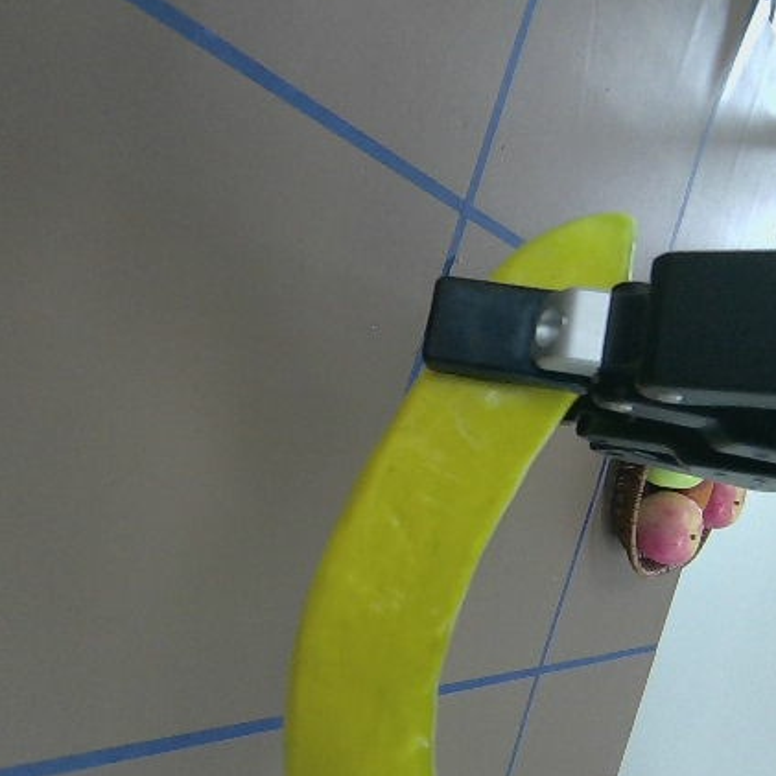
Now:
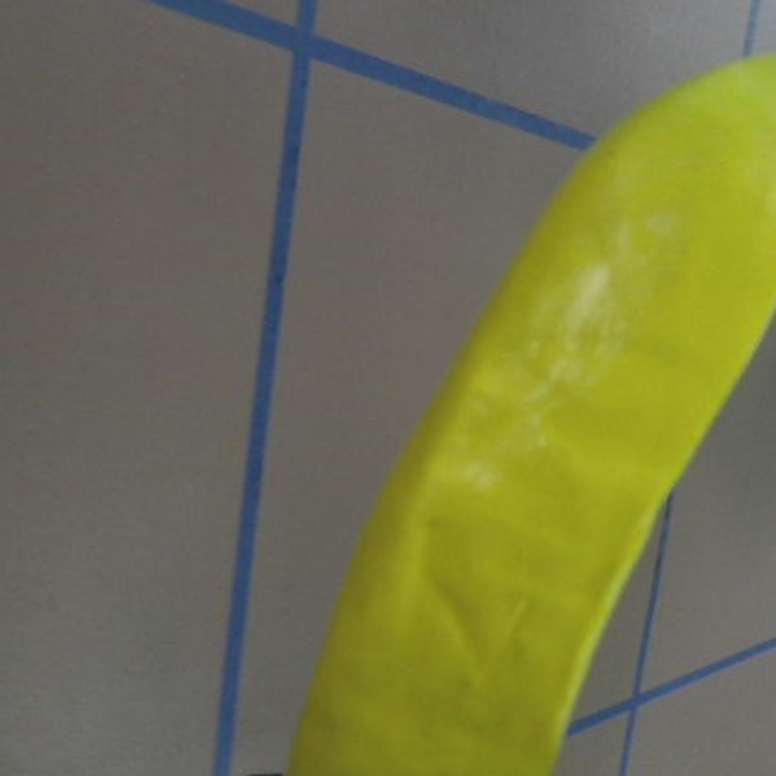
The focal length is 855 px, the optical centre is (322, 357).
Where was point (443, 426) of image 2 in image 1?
moved
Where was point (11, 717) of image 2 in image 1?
out of view
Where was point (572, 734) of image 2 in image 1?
[233, 741]
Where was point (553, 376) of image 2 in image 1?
moved
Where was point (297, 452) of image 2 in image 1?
out of view
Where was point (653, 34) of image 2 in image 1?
[404, 29]
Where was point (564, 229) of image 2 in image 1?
moved
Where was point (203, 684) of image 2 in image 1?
out of view
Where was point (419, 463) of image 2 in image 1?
moved
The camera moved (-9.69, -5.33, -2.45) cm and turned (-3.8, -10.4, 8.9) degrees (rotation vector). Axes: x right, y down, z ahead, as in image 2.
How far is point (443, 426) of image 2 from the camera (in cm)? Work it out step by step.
Match in image 1: it moved, so can't triangulate
Depth ≈ 14.4 cm
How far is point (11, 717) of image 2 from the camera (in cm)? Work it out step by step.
Match in image 1: out of view, so can't triangulate
Depth ≈ 34.1 cm
